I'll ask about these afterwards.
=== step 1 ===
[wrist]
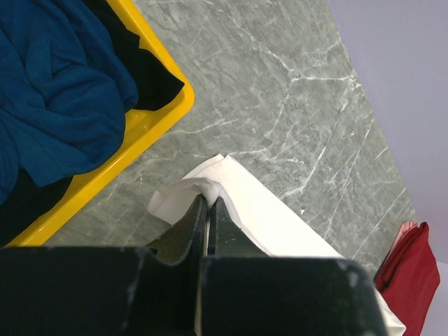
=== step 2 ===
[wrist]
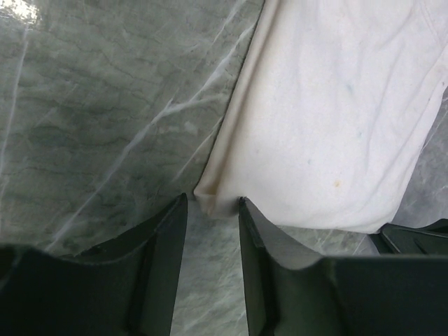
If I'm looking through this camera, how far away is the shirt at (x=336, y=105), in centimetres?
18.4 cm.
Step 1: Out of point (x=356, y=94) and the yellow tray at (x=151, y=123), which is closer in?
The yellow tray at (x=151, y=123).
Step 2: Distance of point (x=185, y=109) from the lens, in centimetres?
13.7 cm.
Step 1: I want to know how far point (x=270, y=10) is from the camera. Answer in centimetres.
40.5 cm.
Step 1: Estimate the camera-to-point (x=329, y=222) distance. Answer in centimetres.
52.8 cm.
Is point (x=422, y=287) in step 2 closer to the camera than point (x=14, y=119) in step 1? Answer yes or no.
Yes.
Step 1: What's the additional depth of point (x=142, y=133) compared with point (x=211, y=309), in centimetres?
23.3 cm.
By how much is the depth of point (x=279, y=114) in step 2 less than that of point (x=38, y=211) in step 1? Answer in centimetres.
7.4 cm.
